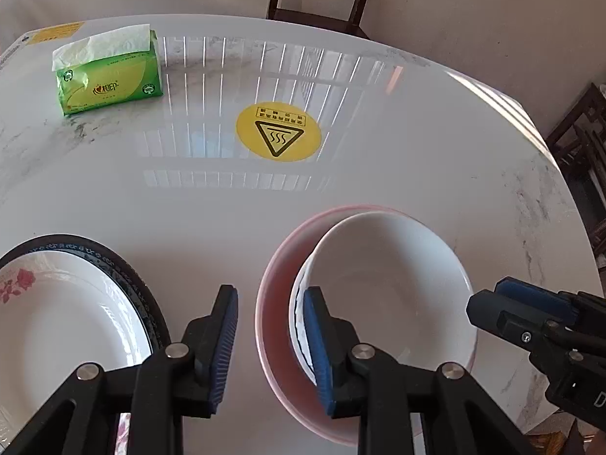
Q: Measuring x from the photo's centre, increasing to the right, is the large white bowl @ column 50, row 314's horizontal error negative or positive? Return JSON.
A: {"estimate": "negative"}
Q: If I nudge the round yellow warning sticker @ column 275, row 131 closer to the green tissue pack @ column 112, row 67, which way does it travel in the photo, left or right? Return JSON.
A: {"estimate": "left"}
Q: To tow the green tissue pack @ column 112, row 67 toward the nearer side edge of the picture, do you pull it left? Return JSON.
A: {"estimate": "yes"}
